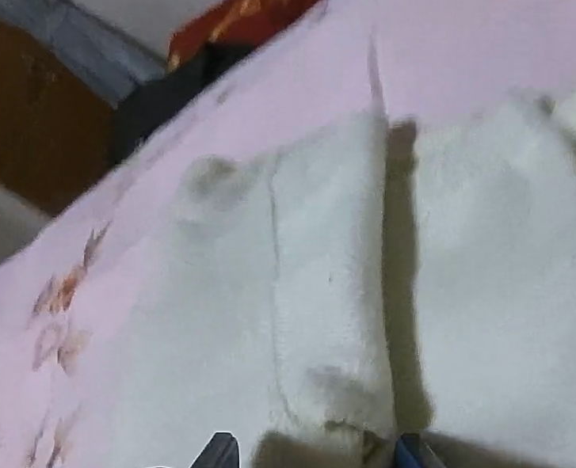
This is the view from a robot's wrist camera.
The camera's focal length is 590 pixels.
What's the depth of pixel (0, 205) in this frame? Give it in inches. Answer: 101.8 inches
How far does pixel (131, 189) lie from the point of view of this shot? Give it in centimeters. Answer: 49.8 centimeters
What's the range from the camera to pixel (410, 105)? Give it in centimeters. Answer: 27.5 centimeters
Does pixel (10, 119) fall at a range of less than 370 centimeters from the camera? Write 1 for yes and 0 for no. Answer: 1
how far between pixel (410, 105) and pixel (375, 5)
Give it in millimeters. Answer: 125 millimeters
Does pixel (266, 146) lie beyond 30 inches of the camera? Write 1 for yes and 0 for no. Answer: 0
